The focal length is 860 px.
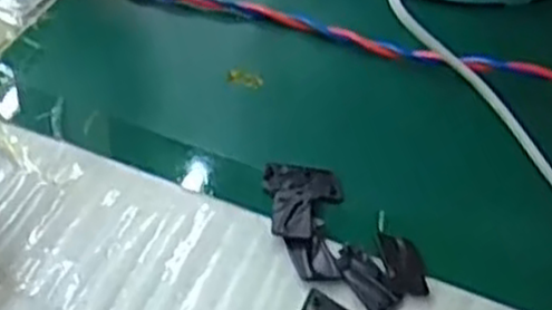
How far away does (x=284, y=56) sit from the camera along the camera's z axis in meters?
0.446

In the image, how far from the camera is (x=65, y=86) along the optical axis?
41.0 cm

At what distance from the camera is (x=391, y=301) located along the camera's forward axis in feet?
1.083

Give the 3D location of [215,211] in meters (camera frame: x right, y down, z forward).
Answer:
(-0.025, 0.023, 0.356)

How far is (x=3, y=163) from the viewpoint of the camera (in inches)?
14.26

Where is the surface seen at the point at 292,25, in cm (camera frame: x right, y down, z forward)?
(0.9, -6.8, 45.7)

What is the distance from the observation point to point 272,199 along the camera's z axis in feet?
1.195

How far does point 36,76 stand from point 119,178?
0.082m

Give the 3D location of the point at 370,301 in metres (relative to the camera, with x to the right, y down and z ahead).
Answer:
(0.037, 0.057, 0.329)

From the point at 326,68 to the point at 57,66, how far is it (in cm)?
13.3

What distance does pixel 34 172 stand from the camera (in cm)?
36.1

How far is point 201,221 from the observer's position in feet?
1.152

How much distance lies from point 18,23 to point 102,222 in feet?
0.474

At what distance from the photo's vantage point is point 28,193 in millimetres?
352

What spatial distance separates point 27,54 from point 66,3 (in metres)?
0.042

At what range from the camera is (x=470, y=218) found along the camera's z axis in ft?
1.249
